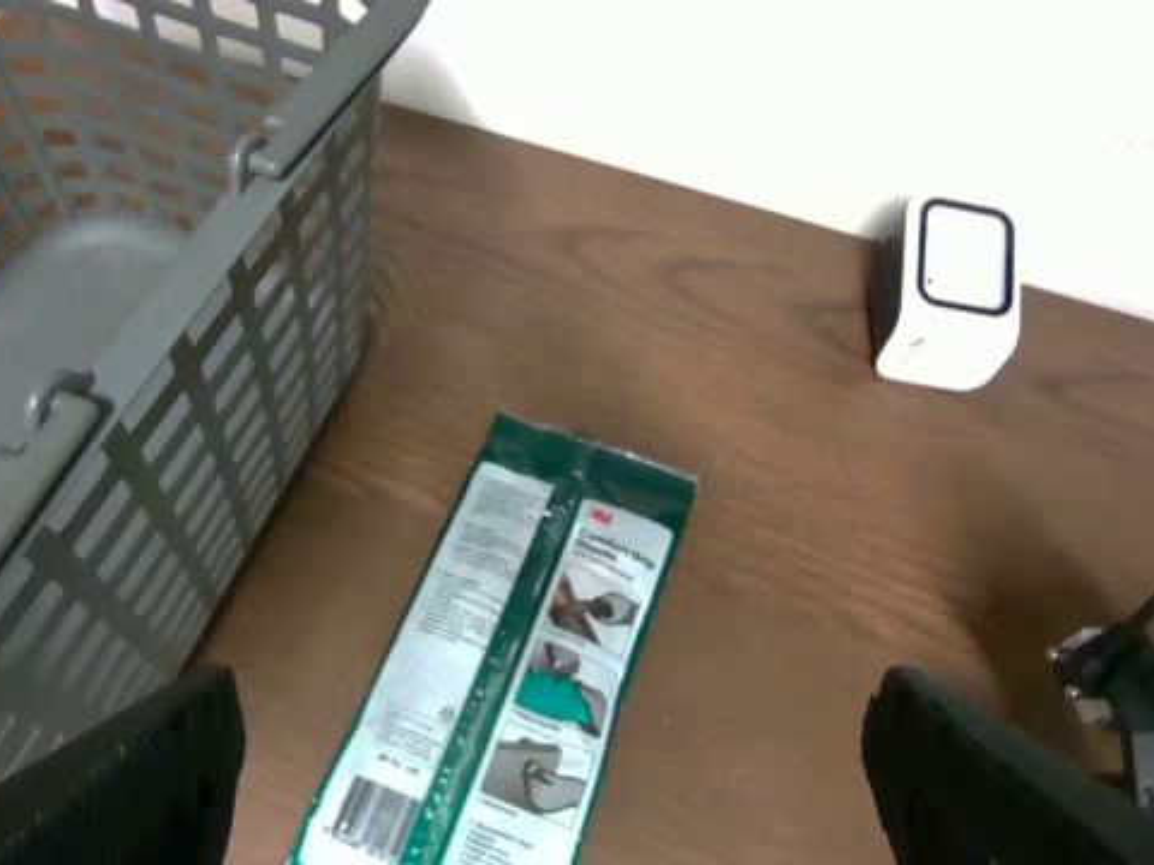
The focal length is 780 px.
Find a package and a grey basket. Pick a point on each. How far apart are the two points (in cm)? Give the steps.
Package: pixel (472, 765), depth ≈ 40.7 cm
Grey basket: pixel (70, 224), depth ≈ 51.9 cm
Offset across the image ≈ 42.1 cm
Depth offset = 51.9 - 40.7 = 11.2 cm
Straight-line distance = √(offset across the image² + depth offset²) = √(42.1² + 11.2²) = 43.6 cm
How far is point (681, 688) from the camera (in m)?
0.455
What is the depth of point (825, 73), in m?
0.555
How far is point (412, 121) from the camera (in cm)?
66.5
